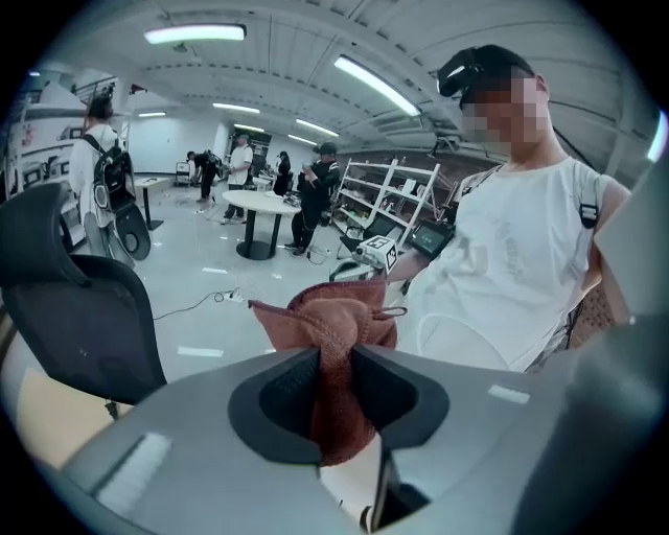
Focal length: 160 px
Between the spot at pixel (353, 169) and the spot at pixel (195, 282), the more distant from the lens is the spot at pixel (353, 169).
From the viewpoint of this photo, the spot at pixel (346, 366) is 0.3 feet away.
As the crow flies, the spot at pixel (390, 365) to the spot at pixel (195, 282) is 6.3 feet.
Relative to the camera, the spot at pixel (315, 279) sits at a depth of 6.7 feet.
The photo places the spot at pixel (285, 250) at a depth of 7.9 feet.
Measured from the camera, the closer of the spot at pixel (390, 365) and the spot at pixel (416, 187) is the spot at pixel (390, 365).
